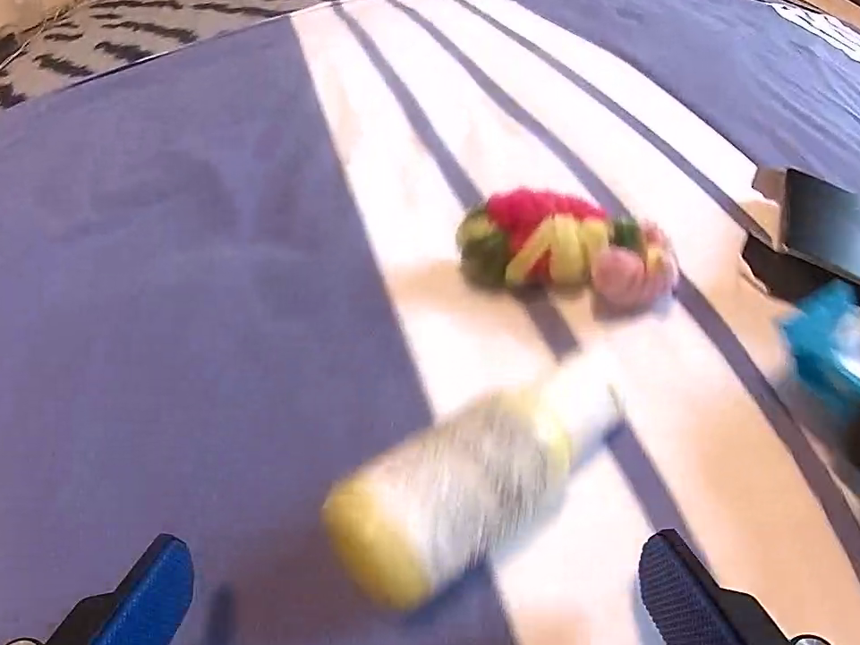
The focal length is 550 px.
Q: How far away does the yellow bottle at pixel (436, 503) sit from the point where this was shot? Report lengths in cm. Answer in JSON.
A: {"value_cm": 10.7}
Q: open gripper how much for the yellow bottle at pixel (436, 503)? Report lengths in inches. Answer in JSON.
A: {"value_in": 1.2}
